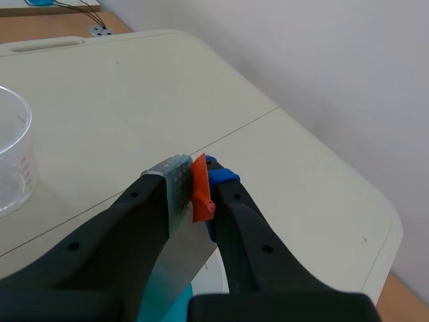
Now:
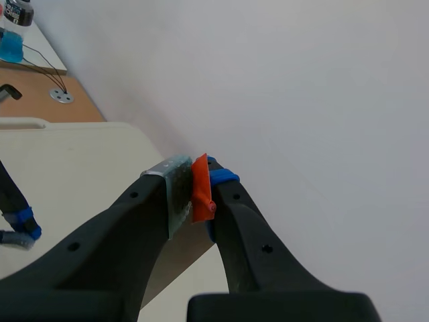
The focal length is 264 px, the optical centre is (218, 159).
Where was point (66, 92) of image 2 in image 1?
[105, 28]
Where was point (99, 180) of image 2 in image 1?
[158, 90]
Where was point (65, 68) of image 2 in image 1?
[98, 3]
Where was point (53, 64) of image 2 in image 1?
[86, 1]
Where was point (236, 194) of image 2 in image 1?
on the gripper
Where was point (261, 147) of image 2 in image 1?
[353, 13]
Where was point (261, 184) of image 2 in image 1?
[357, 67]
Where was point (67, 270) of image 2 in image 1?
on the gripper
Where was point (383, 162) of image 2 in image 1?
out of view
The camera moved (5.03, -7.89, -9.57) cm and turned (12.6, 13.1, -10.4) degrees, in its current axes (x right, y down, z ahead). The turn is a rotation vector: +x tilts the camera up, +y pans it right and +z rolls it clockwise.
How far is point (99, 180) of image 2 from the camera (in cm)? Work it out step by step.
In image 1: (158, 90)
Lens distortion: small
With the camera's turn undone = (158, 90) rotated by (-12.6, -13.1, 10.4) degrees = (103, 131)
Shift in y = 131 − 180 = -49 px
Pixels from centre = 131 − 159 = -28 px
Depth = (focal length × move down − pixels from centre × move ahead) ÷ shift = (264 × (-7.89) − (-28) × (-9.57)) ÷ (-49) = (-2082.96 − 267.96) ÷ (-49) = -2350.92 ÷ (-49) = 48.0 cm
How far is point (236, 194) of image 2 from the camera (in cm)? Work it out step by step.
In image 1: it moves with the camera, so can't triangulate
Depth by eye ≈ 9.6 cm
